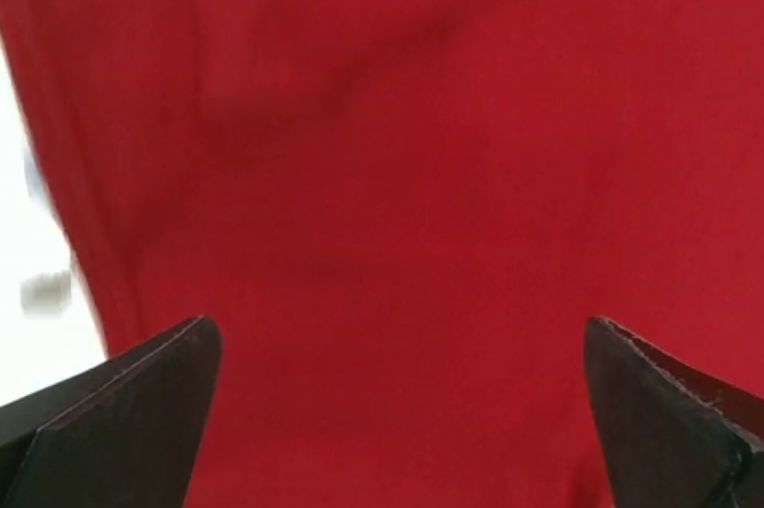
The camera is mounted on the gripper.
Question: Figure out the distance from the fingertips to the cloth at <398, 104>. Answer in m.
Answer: 0.111m.

